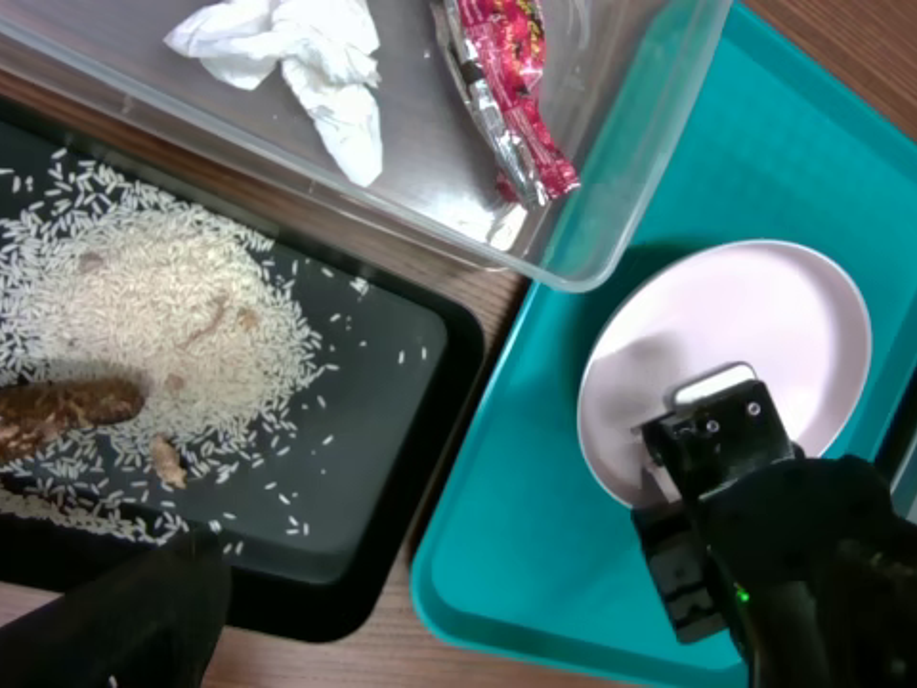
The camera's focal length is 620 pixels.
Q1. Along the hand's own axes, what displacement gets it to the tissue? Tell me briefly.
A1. It needs 8.7 centimetres left, 7.5 centimetres up and 21.3 centimetres forward.

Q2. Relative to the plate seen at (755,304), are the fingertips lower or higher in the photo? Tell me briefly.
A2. In the photo, the fingertips appear lower than the plate seen at (755,304).

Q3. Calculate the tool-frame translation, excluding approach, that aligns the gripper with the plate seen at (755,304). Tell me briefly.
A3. The gripper should go 14.3 centimetres right and 7.5 centimetres down.

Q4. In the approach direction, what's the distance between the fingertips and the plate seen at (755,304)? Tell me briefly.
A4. I'd say 28.9 centimetres.

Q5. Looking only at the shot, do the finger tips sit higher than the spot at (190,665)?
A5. Yes.

